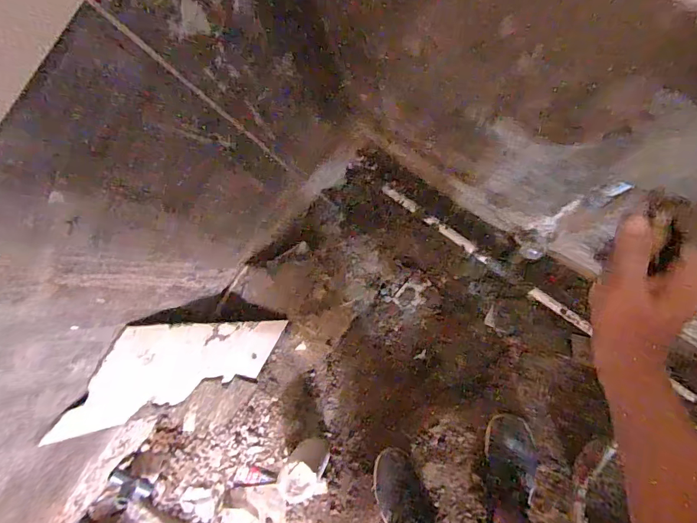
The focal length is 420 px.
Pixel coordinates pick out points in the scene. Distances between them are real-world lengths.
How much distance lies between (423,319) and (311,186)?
0.513m

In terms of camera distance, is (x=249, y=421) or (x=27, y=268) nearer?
(x=27, y=268)

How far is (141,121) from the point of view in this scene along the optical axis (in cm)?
48.4

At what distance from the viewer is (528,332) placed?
108.4cm

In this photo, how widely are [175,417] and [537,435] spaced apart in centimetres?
84.5

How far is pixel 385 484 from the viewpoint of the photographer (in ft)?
3.360

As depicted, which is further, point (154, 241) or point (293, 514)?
point (293, 514)

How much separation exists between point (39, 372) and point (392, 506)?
2.678ft

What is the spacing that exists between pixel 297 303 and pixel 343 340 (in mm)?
245

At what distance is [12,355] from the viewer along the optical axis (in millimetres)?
515

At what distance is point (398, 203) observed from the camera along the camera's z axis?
3.874 ft

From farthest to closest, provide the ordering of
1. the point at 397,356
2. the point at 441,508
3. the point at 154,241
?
the point at 397,356
the point at 441,508
the point at 154,241

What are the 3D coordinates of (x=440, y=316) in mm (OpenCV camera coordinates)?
(272, 159, 1207)

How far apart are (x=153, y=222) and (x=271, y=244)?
38.0 cm

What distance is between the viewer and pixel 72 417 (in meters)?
0.686

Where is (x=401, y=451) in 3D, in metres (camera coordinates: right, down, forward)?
(0.136, 0.481, 1.050)

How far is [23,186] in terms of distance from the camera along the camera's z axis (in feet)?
1.298

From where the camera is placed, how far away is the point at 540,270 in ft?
3.428

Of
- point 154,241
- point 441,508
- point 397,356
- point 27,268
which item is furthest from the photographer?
point 397,356

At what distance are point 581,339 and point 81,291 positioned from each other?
1032 mm

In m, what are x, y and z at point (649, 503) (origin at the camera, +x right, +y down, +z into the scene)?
(0.705, 0.566, 0.940)

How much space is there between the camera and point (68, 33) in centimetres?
34.9

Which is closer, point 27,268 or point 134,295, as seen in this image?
point 27,268
